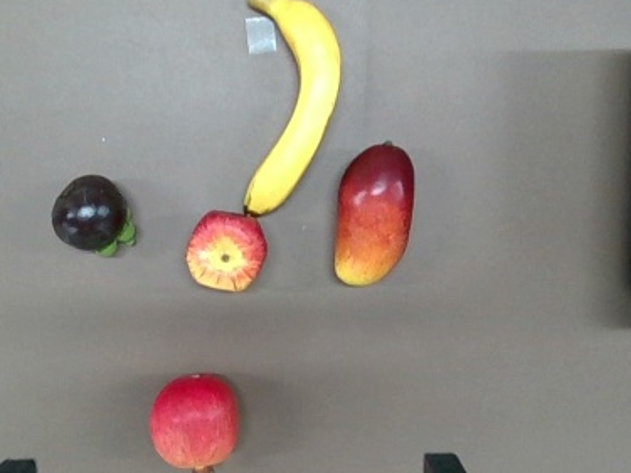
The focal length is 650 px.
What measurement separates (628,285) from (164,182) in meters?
0.43

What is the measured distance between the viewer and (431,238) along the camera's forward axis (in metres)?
0.59

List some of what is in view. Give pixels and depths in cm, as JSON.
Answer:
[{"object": "banana", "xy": [302, 103], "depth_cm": 53.7}]

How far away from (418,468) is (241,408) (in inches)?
6.95

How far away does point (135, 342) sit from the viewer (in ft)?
1.91

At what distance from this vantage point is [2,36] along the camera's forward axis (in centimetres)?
53.5

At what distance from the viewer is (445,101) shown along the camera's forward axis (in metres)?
0.58

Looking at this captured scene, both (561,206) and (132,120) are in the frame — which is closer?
(132,120)

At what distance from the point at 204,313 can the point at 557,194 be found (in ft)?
1.10

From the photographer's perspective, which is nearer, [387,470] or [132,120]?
[132,120]

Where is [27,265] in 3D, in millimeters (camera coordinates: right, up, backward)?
(-255, -25, -562)

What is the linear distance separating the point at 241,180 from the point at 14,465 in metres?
0.44

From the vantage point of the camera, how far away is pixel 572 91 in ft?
1.93

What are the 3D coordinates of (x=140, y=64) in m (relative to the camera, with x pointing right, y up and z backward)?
(-0.151, 0.148, -0.550)

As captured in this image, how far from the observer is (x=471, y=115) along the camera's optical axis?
583mm

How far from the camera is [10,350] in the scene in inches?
22.45

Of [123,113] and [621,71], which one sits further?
[621,71]

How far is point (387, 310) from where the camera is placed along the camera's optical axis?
0.60 metres
